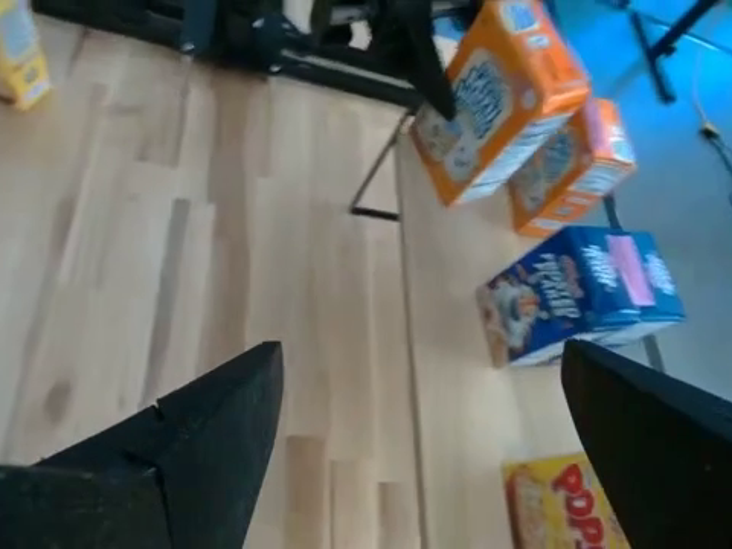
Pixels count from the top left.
[request] From this vantage point, how far off is pixel column 479, row 526? Reply in plain English.
[reply] The camera is 35.3 cm from pixel column 479, row 526.
[request] How much distance separates the camera from pixel column 276, row 250? Reply in plain English.
[reply] Close to 56.0 cm.
[request] Not the pixel distance, the real one: how far is pixel column 202, row 330 from pixel column 339, row 67? Reply in plain English.
[reply] 43.0 cm
[request] I want to know how far pixel column 354, row 406 is from the camera. Reply in plain English.
[reply] It's about 51.3 cm away.
[request] Tell me how far into the scene pixel column 339, row 67 sits, measured from the camera. Reply in plain English.
[reply] Pixel column 339, row 67 sits about 70.7 cm away.
[request] Range to pixel column 261, row 293? Reply in plain English.
[reply] It's roughly 53.1 cm from the lens.
